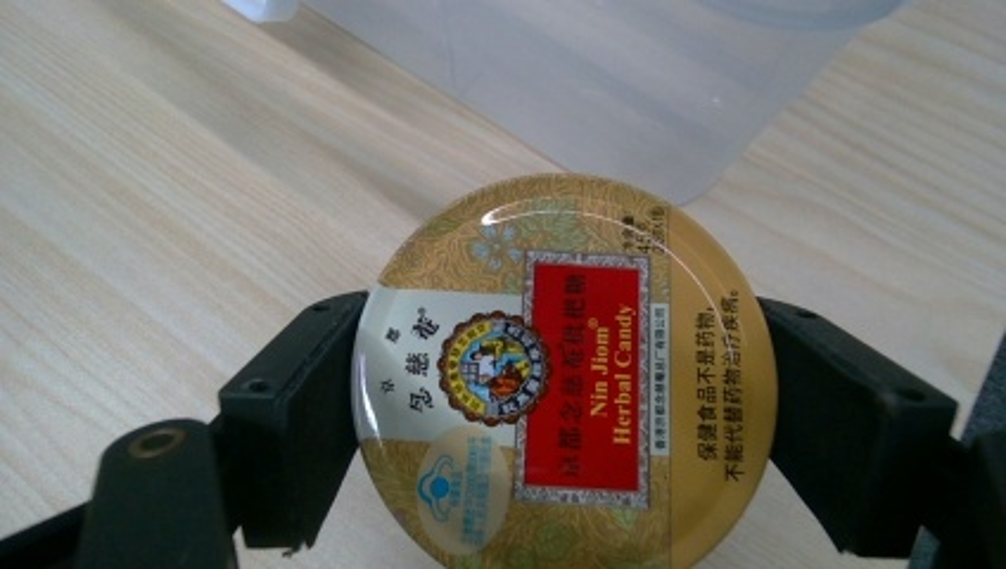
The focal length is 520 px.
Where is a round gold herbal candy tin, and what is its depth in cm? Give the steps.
Pixel: (563, 382)
Edges: (354, 371), (774, 371)
Size in the image = 774 - 354 = 420 px
True size ≈ 6.4 cm
Distance = focal length · true size / size in the image = 520 · 6.4 / 420 = 7.9 cm
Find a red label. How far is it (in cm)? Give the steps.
Pixel: (582, 444)
Edges: (582, 486), (585, 266)
Size in the image = √((585 - 582)² + (486 - 266)²) = 220 px
True size ≈ 3.3 cm
Distance = focal length · true size / size in the image = 520 · 3.3 / 220 = 7.8 cm
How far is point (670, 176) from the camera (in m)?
0.18
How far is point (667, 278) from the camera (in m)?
0.08
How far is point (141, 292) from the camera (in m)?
0.17
